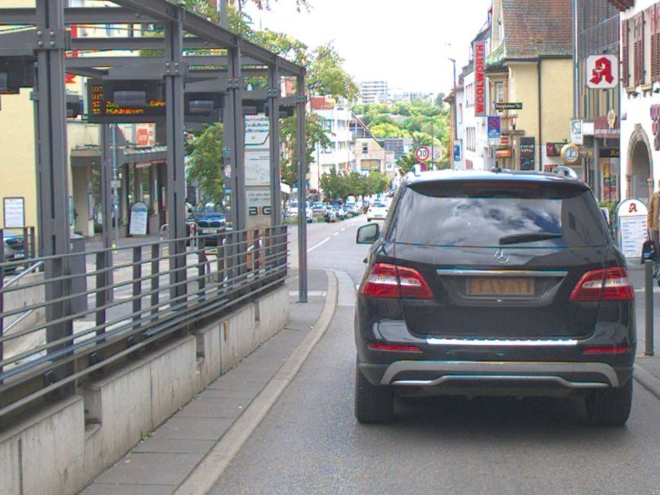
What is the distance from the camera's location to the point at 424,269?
25.4 ft

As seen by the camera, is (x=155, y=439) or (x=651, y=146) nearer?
(x=155, y=439)

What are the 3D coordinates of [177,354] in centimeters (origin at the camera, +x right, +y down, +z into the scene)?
(-106, 71, 871)

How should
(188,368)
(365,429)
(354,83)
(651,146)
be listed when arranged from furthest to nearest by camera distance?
(651,146)
(354,83)
(188,368)
(365,429)

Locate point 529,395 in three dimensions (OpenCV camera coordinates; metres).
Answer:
(1.30, 0.92, 7.92)

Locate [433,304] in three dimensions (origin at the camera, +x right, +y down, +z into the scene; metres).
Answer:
(0.65, 0.34, 7.71)

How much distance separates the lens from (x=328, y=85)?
21.3 metres

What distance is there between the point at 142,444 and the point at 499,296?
7.74ft

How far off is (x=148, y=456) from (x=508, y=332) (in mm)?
2308

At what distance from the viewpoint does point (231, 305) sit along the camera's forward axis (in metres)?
11.1

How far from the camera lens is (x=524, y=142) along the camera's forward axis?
181 feet

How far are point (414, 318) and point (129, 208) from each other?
1642 inches

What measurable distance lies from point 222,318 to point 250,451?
10.9ft

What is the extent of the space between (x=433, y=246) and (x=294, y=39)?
54.8 feet

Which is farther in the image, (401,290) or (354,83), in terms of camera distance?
(354,83)

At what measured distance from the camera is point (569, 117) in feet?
181

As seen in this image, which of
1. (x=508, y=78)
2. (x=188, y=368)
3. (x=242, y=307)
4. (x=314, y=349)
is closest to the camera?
(x=188, y=368)

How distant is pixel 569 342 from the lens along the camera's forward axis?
7.59 metres

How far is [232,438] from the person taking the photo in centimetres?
795

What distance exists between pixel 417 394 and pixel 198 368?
1902 millimetres

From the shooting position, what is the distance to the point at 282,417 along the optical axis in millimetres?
8874

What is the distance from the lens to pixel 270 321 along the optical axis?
44.1 ft

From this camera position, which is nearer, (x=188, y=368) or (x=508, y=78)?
(x=188, y=368)
